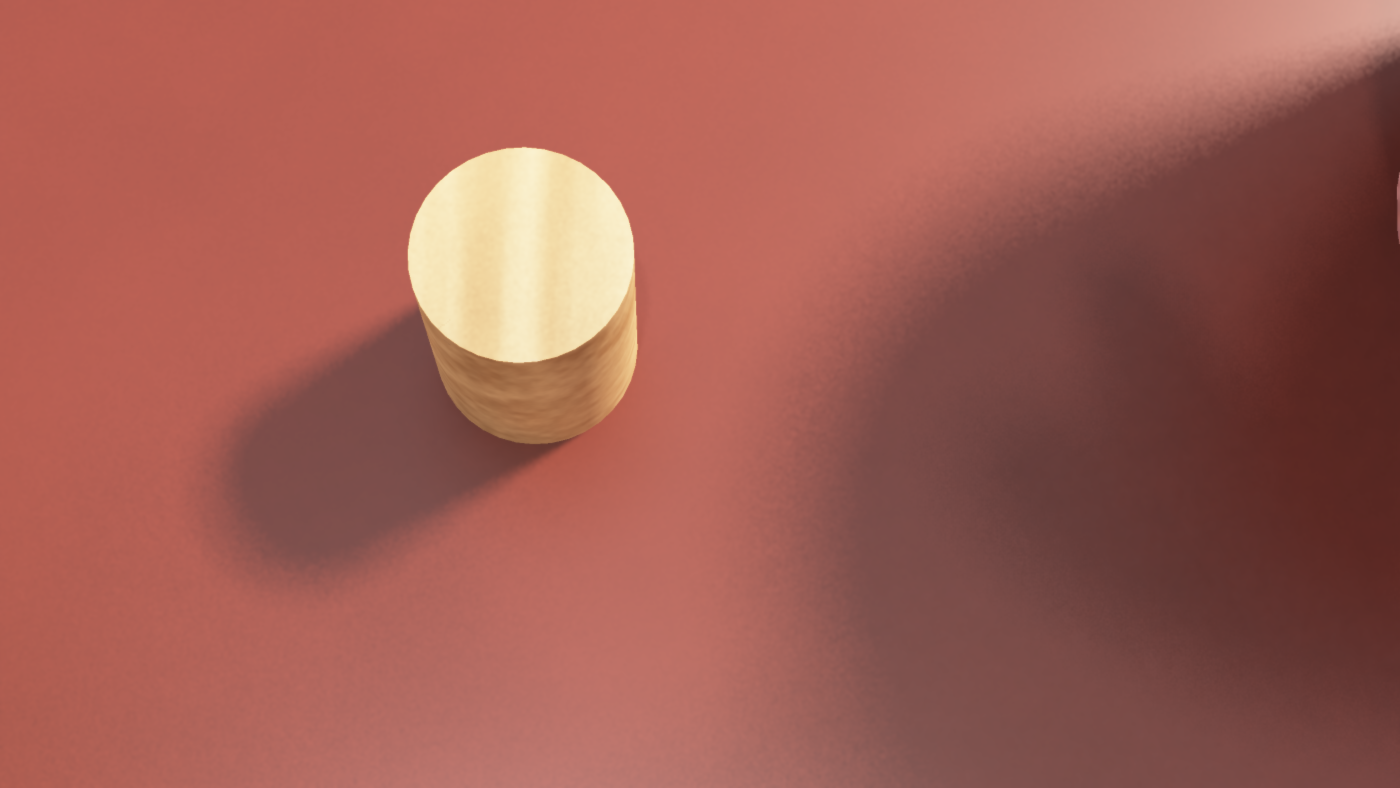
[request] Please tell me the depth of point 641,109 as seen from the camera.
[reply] 35.0 cm
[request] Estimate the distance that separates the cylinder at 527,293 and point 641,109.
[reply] 5.7 cm
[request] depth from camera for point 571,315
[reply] 30.1 cm
